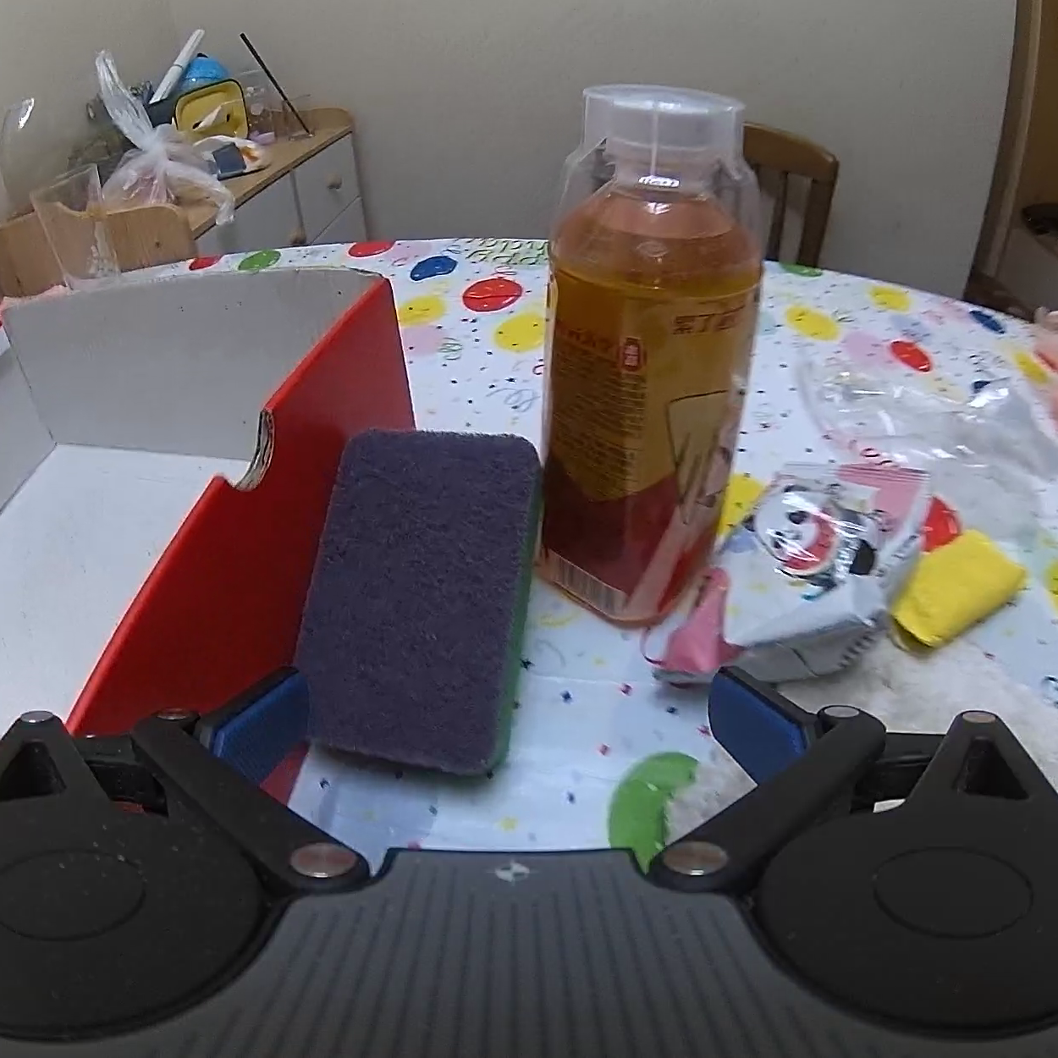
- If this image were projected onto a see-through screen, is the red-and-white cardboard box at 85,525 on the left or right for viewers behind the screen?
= right
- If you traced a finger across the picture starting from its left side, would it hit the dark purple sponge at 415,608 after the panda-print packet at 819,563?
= no
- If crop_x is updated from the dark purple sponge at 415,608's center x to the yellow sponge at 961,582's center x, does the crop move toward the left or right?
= right
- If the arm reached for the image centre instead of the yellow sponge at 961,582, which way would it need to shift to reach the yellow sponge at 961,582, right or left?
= right
